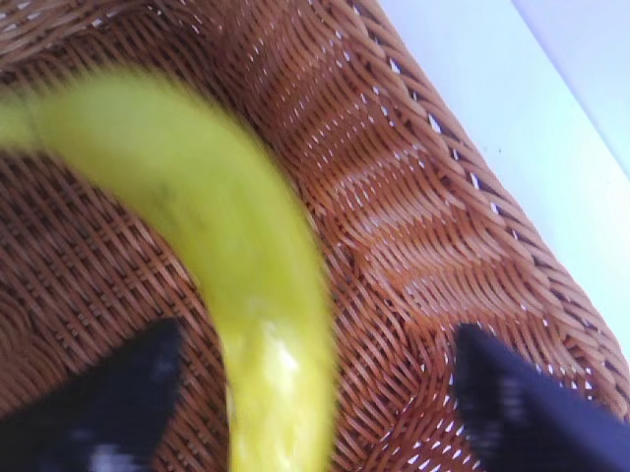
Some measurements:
How far does the camera sit from point (80, 199)? No need to be exact.
=> Roughly 19 cm
Which one's nearer, point (119, 286) or point (558, 202)?
=> Point (119, 286)
hey which is further back, point (532, 288) or point (388, 306)
=> Point (388, 306)
Point (476, 105) vs point (16, 245): is the first one nearer the camera? Reply YES or NO.
=> NO
